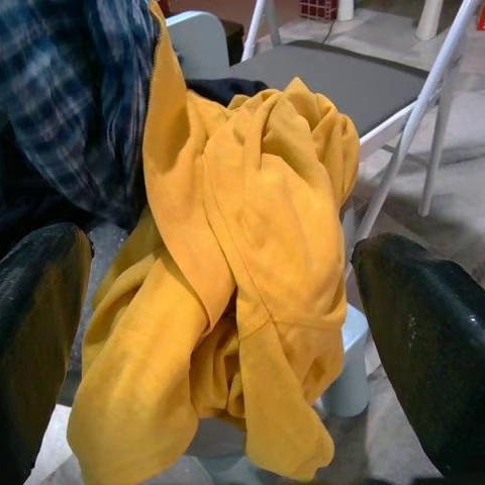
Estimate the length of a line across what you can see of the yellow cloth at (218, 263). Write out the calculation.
True span ≈ 13.6 cm
Edges: (125, 246), (344, 286)
Apparent span = sqrt((344 - 125)^2 + (286 - 246)^2) = 223 px
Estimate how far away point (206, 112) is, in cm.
31.3
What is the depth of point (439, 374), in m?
0.069
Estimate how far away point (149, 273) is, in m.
0.229
